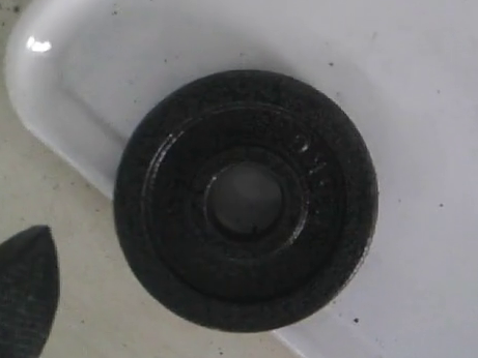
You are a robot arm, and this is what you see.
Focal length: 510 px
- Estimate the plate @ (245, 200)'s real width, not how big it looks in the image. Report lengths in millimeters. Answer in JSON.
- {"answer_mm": 92}
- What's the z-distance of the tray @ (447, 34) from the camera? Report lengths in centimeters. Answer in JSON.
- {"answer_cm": 18.9}
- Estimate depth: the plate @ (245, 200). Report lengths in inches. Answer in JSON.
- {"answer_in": 7.6}
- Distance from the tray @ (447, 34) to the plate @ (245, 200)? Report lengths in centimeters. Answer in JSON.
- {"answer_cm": 9.7}
